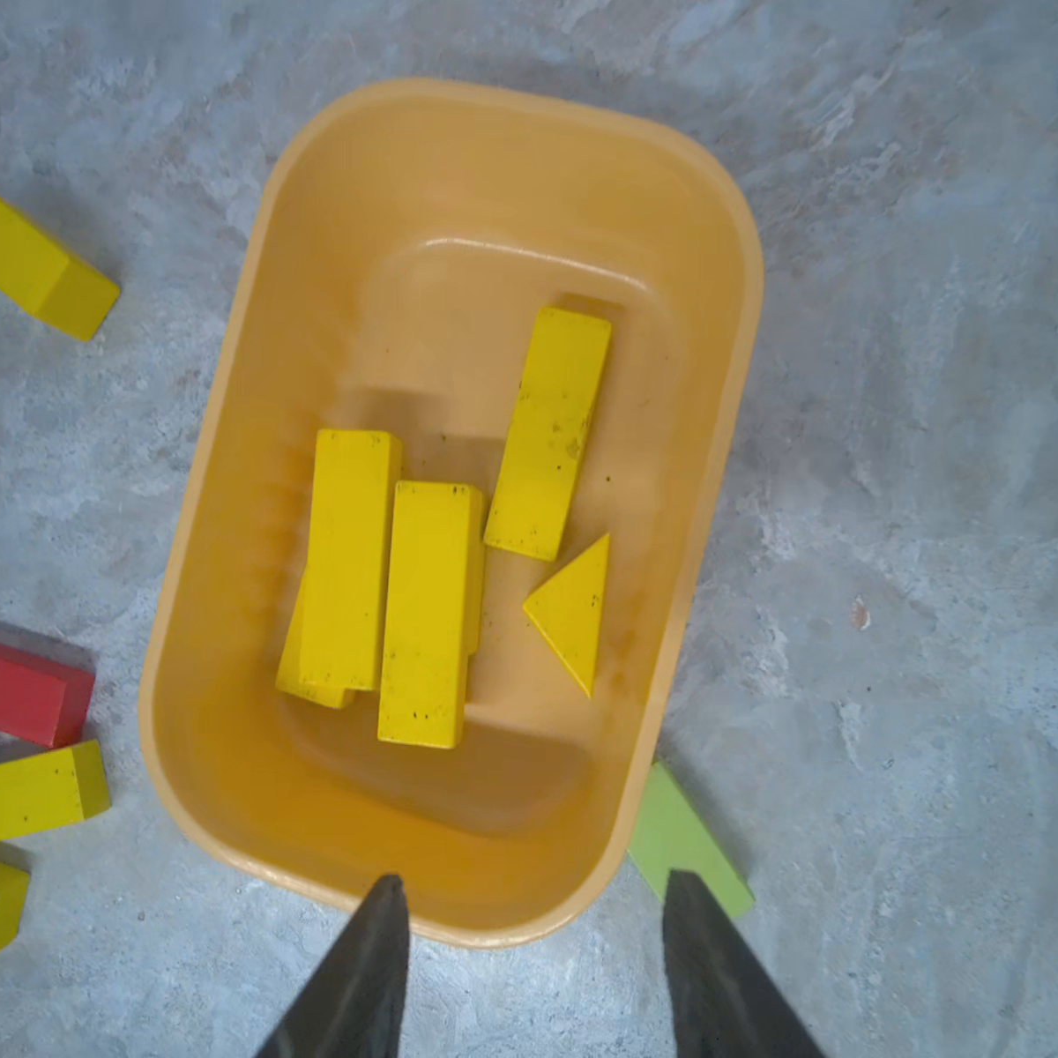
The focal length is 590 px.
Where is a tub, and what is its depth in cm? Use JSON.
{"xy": [300, 301], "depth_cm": 22.0}
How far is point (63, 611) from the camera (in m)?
0.274
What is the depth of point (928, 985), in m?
0.227
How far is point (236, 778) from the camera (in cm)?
21.6
